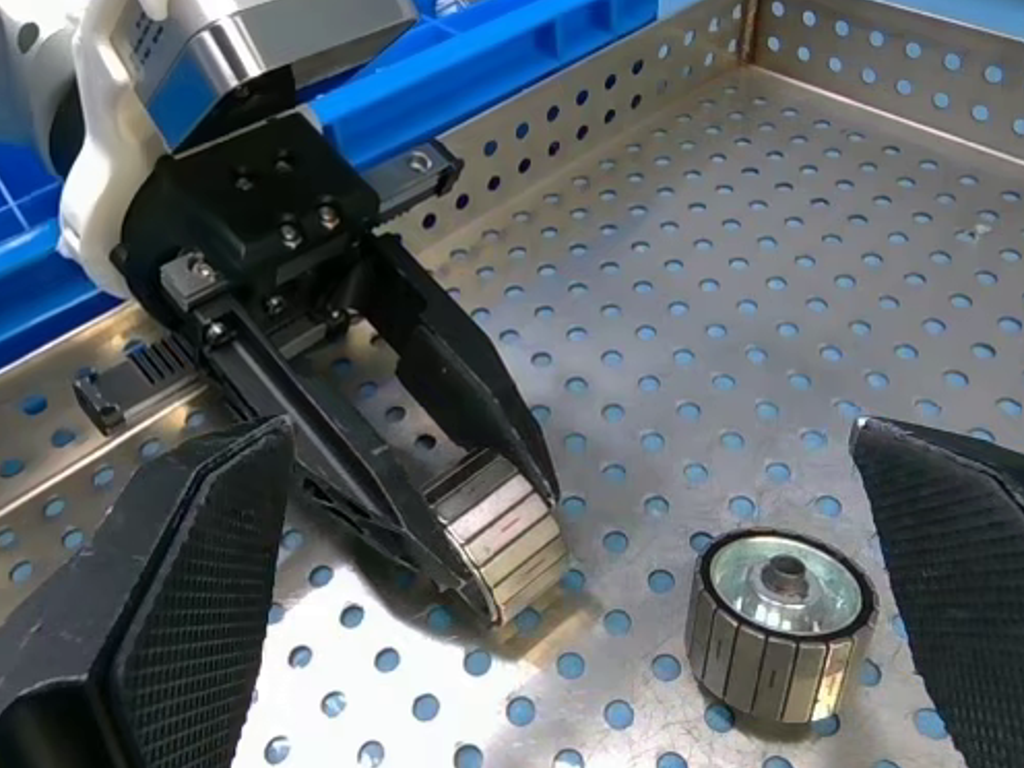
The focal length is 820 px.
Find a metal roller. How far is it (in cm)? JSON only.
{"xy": [785, 610], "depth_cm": 15.4}
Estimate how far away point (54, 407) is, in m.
0.23
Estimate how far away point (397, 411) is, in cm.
23.7
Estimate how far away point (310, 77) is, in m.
0.14
